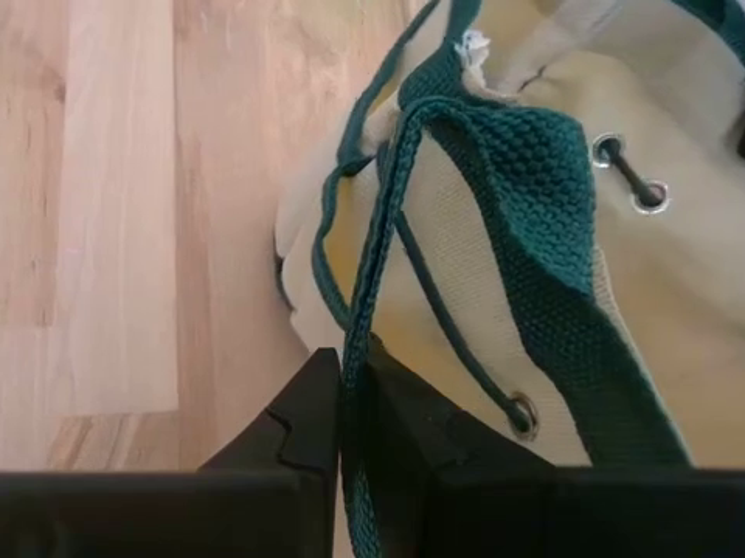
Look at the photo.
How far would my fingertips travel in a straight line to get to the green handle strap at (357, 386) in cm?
My estimate: 1.6 cm.
